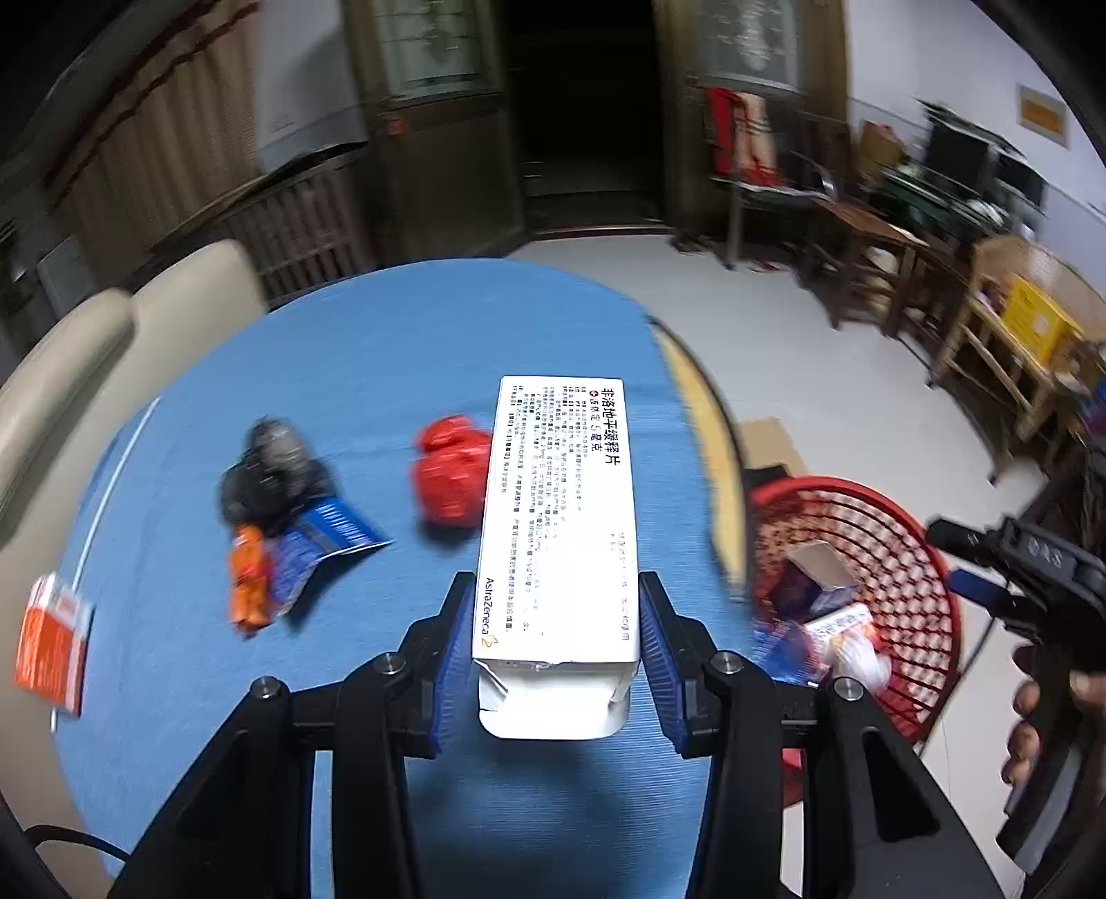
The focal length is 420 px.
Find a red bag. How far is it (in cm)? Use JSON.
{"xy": [451, 469], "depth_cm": 23.1}
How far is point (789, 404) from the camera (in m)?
1.191
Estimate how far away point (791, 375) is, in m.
1.275
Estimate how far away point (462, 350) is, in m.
0.399
